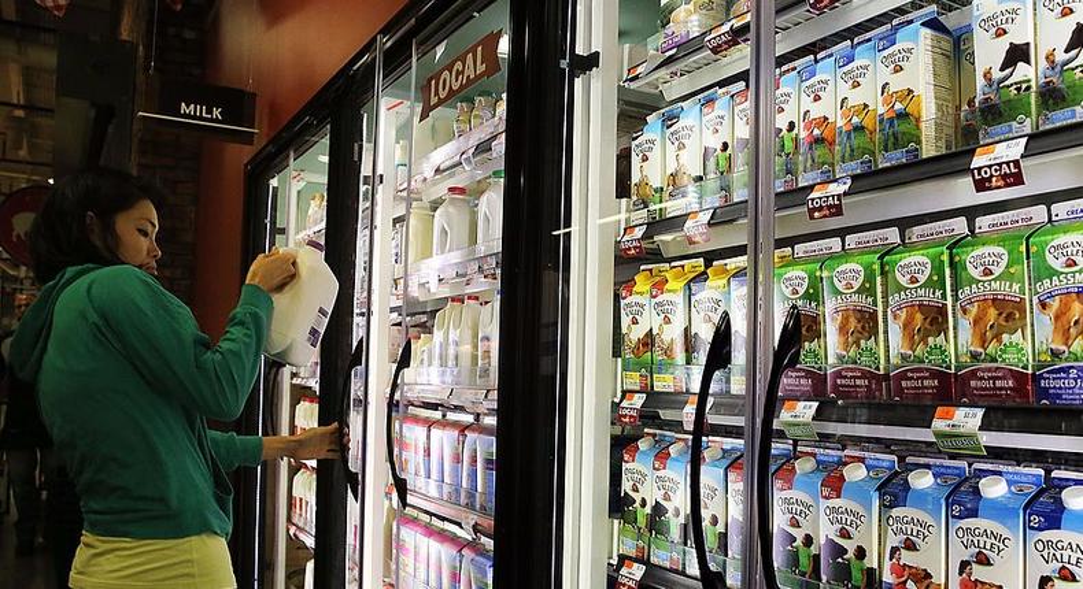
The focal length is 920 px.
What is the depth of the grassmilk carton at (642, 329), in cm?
216.8
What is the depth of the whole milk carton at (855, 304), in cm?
163.9
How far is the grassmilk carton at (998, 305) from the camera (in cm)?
144.4
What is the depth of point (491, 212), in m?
2.896
